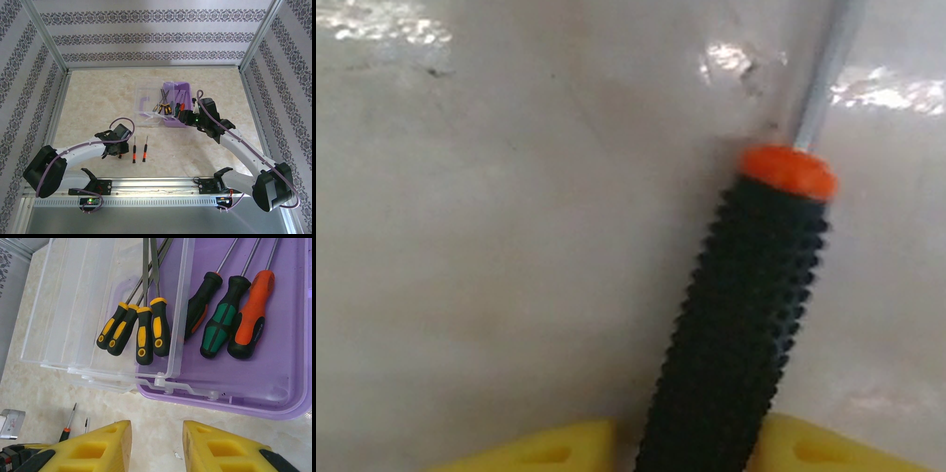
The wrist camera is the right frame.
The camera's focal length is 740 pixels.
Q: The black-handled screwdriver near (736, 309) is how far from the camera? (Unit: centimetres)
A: 8.0 cm
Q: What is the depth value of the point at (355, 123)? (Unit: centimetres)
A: 8.3 cm
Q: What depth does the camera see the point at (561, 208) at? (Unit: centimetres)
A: 8.7 cm
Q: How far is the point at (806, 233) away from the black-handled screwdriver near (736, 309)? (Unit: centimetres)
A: 1.1 cm
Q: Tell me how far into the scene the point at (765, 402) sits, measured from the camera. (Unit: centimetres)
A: 8.4 cm
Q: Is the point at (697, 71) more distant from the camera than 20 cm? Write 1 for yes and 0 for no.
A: 0
